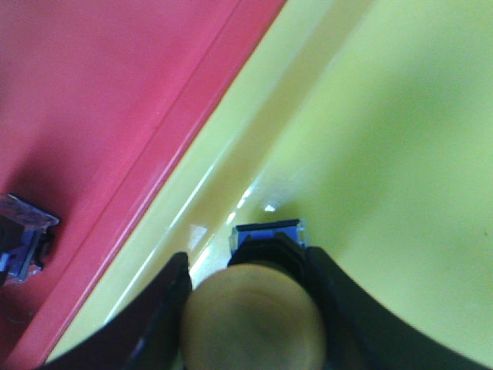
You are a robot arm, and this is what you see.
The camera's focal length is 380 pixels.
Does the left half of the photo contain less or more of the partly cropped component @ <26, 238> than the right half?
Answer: more
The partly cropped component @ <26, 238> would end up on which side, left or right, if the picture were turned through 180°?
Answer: right
